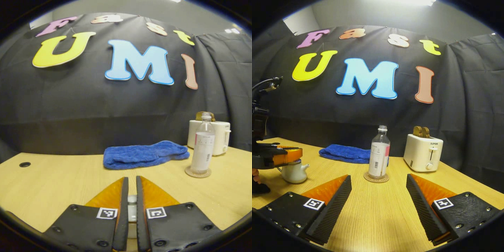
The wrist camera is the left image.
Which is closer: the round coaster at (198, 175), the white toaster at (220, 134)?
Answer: the round coaster
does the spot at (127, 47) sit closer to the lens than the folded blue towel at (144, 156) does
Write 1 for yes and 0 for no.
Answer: 0
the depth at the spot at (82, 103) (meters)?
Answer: 0.454 m
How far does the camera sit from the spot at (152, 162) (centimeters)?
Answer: 38.7 cm
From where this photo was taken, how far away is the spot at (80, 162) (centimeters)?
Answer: 40.8 cm
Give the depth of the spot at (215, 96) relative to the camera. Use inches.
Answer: 23.7 in
